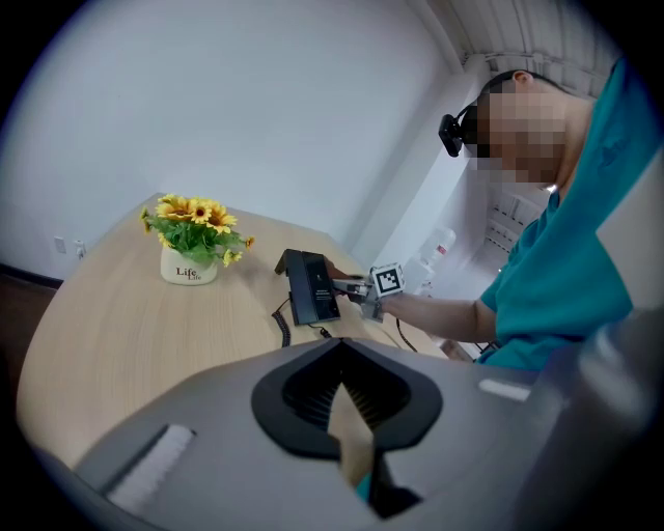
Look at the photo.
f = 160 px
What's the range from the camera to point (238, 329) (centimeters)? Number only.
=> 25
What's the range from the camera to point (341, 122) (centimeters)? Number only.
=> 66
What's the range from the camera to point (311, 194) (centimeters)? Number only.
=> 84
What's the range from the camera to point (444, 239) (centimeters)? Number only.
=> 137
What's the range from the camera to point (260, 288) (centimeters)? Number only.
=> 36
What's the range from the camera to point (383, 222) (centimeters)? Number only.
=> 108
